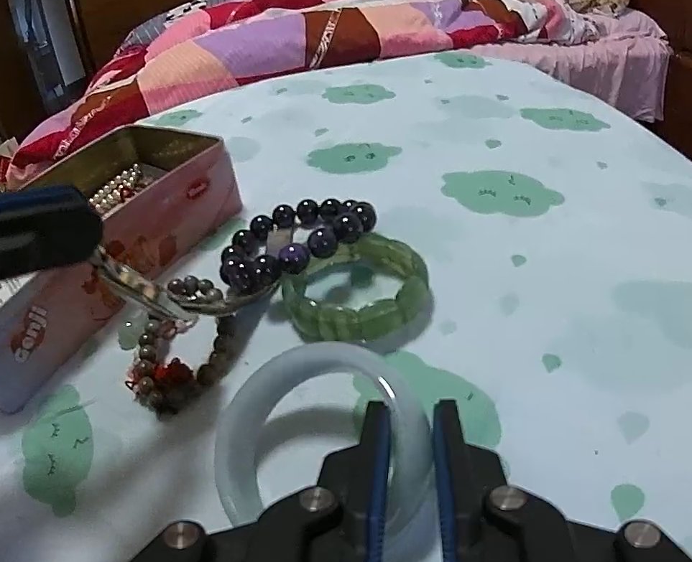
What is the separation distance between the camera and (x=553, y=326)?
163 mm

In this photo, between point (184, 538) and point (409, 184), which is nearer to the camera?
point (184, 538)

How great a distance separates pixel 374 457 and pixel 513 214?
0.172 m

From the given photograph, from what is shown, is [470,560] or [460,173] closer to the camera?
[470,560]

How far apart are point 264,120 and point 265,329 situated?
0.244 m

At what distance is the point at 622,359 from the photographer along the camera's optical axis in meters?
0.142

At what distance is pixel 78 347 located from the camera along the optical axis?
0.199 meters

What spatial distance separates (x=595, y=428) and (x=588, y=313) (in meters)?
0.055

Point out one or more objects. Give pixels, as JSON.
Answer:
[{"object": "silver bangle", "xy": [146, 289]}]

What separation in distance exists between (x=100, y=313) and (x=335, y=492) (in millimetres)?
180

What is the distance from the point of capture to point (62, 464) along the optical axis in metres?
0.149

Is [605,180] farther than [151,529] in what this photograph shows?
Yes

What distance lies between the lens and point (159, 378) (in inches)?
6.61

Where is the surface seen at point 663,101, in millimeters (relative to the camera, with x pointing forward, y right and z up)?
(1128, 1058, 644)

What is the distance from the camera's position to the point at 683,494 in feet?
0.315

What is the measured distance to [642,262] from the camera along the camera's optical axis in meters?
0.176

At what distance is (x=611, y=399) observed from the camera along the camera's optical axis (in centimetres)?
13.2

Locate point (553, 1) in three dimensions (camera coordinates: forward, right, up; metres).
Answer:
(1.006, 0.578, 0.846)
